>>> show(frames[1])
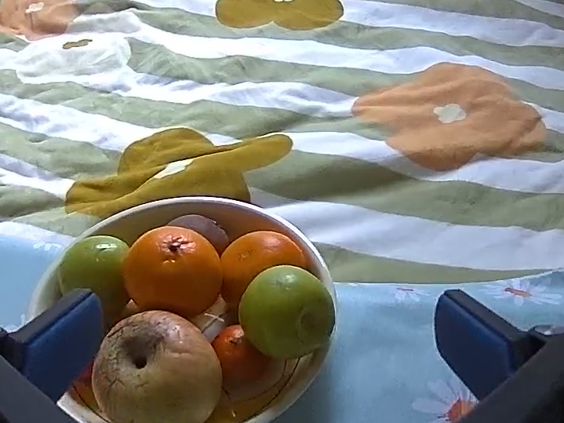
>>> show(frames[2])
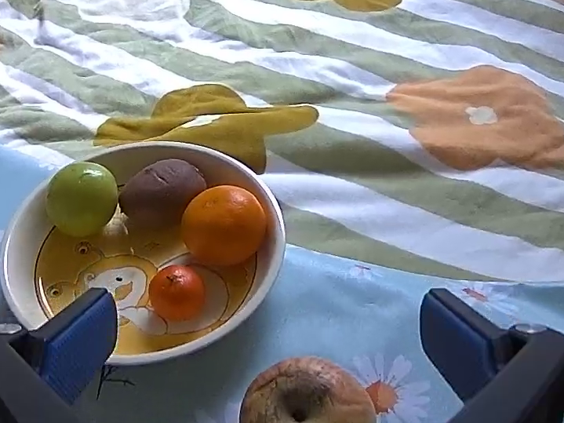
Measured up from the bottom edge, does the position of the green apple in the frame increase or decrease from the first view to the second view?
Increase
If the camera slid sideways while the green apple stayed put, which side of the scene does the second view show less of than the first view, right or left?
Left
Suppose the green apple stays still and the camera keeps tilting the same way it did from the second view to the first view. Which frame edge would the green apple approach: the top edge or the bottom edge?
The bottom edge
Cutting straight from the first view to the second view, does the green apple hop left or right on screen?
Left
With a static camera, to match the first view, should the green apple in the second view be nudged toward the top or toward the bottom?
Toward the bottom
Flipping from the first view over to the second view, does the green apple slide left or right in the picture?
Left
